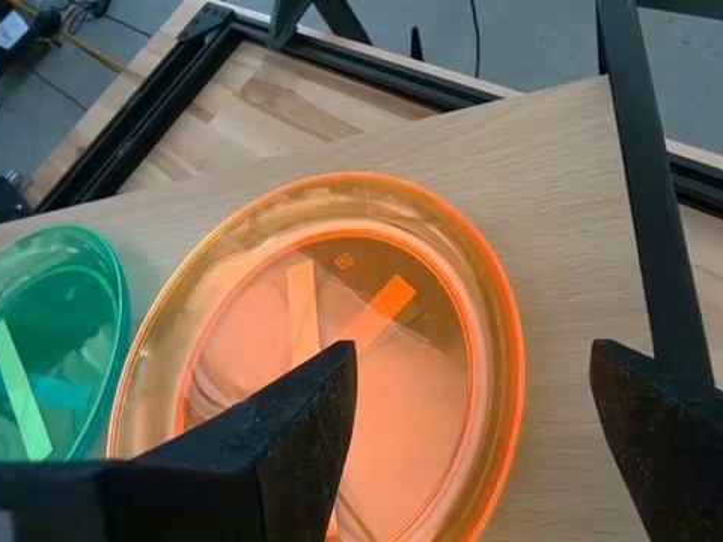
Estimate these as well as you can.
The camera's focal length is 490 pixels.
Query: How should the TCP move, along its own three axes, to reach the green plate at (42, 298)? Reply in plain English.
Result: The fingertips will meet the green plate at (42, 298) after a gripper-frame move of 216 mm to the left, 46 mm down and 137 mm forward.
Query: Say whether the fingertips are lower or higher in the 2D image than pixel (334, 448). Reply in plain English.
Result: The fingertips are higher in the 2D image.
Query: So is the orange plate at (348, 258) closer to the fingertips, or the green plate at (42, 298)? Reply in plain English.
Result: Relative to the fingertips, the closer of the orange plate at (348, 258) and the green plate at (42, 298) is the orange plate.
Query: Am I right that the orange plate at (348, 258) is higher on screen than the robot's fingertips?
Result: Yes.
